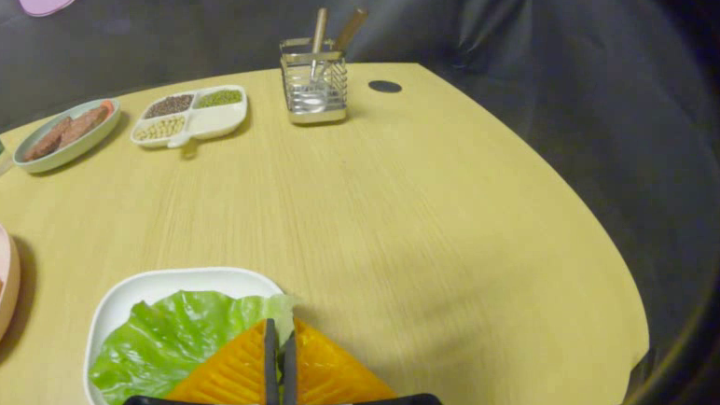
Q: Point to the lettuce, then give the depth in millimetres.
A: (167, 336), 129 millimeters
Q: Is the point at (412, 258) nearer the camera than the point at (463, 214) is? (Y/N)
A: Y
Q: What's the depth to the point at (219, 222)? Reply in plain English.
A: About 245 millimeters.
